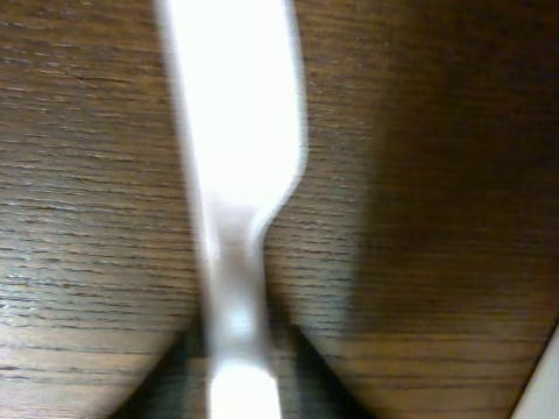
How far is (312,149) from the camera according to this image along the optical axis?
8.0 centimetres

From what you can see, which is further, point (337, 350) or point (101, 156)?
point (337, 350)

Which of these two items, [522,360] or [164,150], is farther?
[522,360]

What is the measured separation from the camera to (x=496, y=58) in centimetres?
7.7

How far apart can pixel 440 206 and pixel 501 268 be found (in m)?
0.025

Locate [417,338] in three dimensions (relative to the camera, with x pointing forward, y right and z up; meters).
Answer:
(0.103, 0.036, -0.034)

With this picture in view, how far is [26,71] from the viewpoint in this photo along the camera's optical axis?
0.067 m

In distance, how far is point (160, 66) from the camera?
0.229 feet

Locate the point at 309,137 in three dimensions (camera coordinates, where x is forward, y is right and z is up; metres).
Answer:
(0.079, 0.006, 0.015)

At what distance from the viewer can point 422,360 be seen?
10.7 cm

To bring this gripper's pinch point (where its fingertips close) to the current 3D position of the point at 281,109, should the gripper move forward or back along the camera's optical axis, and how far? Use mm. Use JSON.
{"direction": "back", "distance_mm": 20}

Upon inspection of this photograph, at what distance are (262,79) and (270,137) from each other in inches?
0.45

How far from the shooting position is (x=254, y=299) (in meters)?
0.091

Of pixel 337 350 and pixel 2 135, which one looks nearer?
pixel 2 135

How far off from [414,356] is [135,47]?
10.2 cm

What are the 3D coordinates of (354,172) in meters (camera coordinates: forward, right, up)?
(0.083, 0.016, 0.008)

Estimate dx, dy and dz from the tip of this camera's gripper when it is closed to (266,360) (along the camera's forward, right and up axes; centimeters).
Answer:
(0.4, 0.6, -0.5)

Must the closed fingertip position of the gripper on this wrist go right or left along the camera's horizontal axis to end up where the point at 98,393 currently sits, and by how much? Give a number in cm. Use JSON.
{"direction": "left", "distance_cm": 4.0}

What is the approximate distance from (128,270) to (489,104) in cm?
8.6

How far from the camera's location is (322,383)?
77 millimetres

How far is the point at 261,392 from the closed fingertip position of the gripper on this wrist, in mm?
18

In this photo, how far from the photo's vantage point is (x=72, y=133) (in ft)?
0.237

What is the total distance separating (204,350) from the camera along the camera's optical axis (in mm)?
97

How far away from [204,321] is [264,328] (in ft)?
0.050
